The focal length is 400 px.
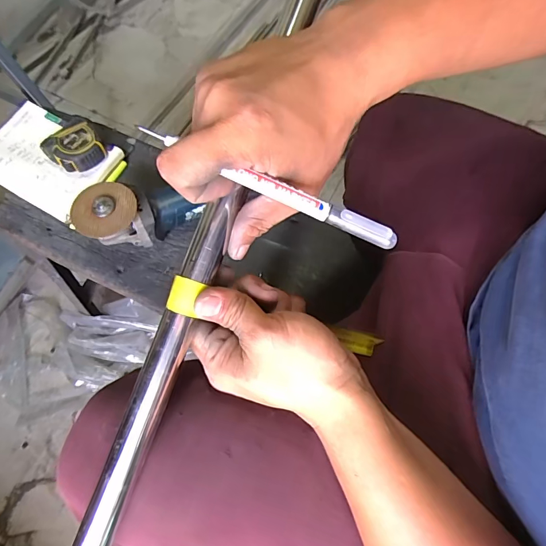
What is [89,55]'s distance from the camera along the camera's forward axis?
1274 mm

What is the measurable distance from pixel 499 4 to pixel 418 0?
0.05m

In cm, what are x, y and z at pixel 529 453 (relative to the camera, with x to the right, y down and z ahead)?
(15.7, 11.1, 24.2)

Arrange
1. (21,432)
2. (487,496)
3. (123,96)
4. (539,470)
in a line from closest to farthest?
(539,470) → (487,496) → (21,432) → (123,96)

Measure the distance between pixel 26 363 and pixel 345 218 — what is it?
36.98 inches

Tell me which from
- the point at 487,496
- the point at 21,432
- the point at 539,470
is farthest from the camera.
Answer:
the point at 21,432

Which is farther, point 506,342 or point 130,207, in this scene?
point 130,207

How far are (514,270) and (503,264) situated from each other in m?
0.03

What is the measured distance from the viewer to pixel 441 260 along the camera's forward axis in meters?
0.41

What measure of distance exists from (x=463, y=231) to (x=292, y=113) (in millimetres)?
291

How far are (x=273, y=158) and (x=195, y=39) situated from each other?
1348 millimetres

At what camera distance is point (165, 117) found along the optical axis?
1.25 meters

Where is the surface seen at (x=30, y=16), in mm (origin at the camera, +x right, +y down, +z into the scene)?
(-779, -818, 1291)

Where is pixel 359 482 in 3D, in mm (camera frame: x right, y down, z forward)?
(55, 133, 247)

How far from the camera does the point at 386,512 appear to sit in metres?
0.24

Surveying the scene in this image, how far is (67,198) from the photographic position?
61.9cm

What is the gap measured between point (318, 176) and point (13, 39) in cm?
151.2

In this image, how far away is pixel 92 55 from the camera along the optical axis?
127.0cm

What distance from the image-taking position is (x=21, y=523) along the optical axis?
78.2 centimetres

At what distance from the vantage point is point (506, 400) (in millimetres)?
262

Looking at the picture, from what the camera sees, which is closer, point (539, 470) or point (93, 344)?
point (539, 470)

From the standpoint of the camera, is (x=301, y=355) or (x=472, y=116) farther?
(x=472, y=116)

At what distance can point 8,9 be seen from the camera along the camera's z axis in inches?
49.26
